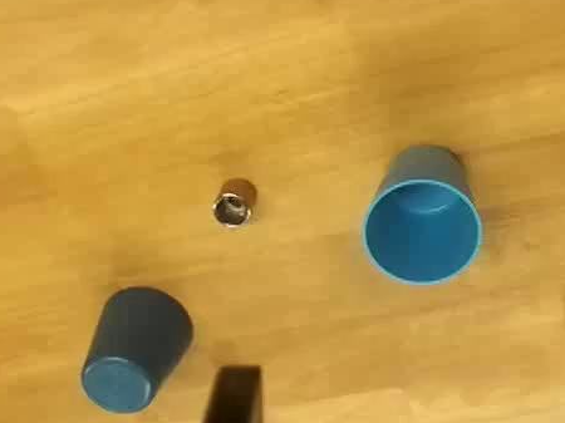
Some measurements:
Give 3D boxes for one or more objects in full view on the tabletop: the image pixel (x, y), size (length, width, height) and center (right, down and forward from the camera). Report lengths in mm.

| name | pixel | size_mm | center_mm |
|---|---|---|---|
| small metal socket | [234, 206] | [26, 21, 65] | [-29, -14, 665] |
| blue cup | [423, 224] | [78, 75, 84] | [100, -5, 632] |

